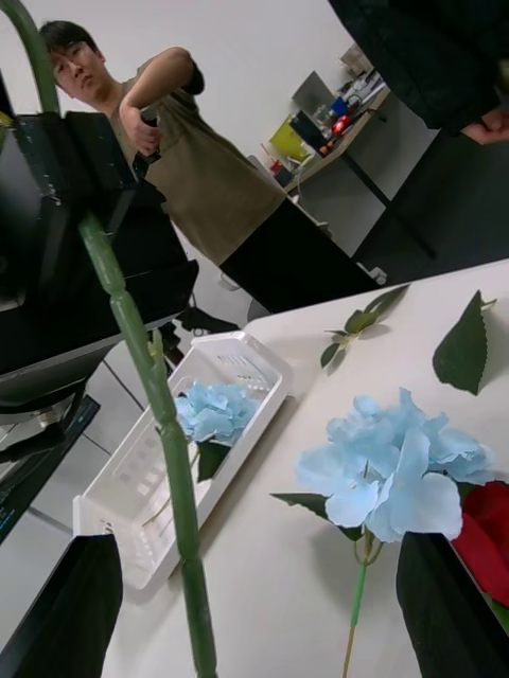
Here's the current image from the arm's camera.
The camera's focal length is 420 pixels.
1. Checking: how far is the surface at 262,397 from the surface at 175,661?
a. 52 in
b. 27 in
c. 14 in
c
2. i need the depth for the surface at 436,144
a. 213 in
b. 712 in
c. 390 in
d. 117 in
d
3. Let me know whether the surface at 262,397 is farther from the camera than 50 in.
a. No
b. Yes
a
